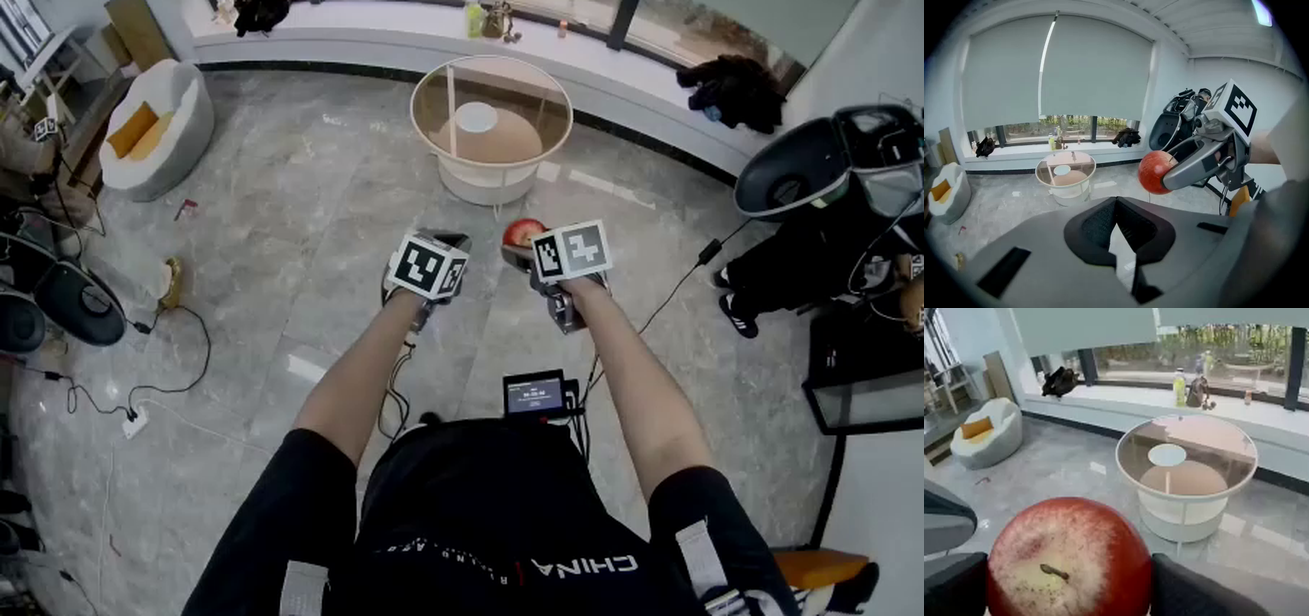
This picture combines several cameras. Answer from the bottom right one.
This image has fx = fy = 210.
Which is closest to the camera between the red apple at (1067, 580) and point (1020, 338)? the red apple at (1067, 580)
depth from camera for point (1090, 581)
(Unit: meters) about 0.066m
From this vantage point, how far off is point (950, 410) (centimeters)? about 325.2cm
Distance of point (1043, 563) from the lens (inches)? about 2.7in
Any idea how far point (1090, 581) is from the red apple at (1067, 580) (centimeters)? about 0.8cm
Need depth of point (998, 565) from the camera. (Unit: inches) about 2.8in
